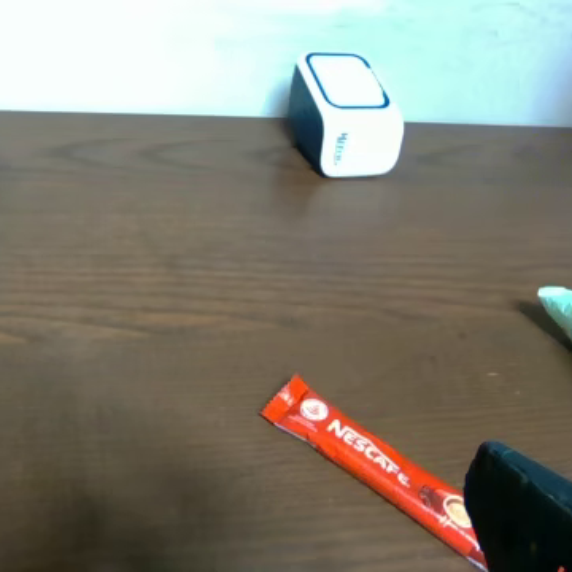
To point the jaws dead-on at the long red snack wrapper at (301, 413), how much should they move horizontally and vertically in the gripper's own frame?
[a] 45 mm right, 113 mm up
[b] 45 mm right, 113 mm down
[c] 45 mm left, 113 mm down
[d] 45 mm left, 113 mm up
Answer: [b]
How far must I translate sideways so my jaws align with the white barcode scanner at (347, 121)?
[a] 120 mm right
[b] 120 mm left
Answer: [a]
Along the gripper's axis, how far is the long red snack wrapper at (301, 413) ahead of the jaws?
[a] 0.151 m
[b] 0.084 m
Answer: [a]
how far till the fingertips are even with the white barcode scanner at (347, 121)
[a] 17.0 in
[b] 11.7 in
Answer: [a]
